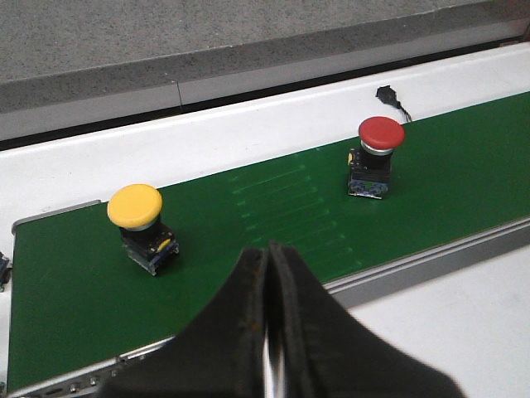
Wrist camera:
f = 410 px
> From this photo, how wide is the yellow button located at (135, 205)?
It's about 3.8 centimeters across.
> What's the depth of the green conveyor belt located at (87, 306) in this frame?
I'd say 32.2 centimeters.
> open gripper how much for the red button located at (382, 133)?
About 3.7 centimeters across.
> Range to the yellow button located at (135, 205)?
Depth: 29.7 centimeters.
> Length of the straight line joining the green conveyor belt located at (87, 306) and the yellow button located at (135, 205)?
Straight line: 9.6 centimeters.
